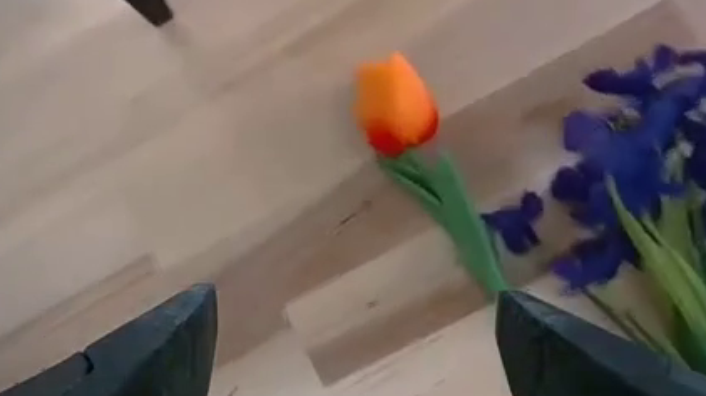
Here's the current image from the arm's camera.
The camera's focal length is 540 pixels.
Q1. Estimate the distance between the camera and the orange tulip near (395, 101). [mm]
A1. 238 millimetres

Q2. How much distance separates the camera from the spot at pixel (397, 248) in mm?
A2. 262 millimetres

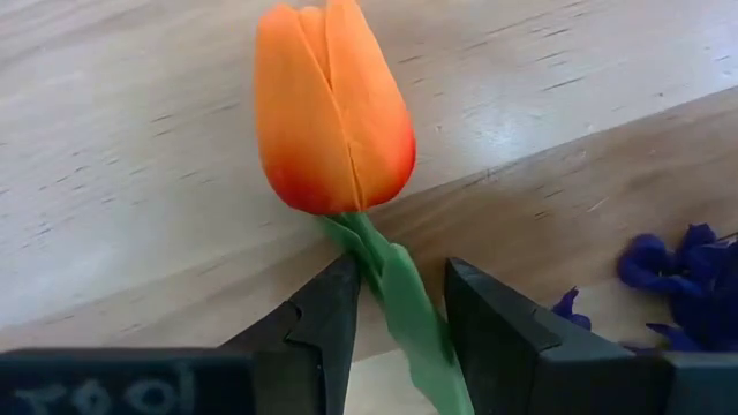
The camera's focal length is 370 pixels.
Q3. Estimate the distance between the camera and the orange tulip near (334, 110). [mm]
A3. 79 millimetres

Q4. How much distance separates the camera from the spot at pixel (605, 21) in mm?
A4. 82 millimetres

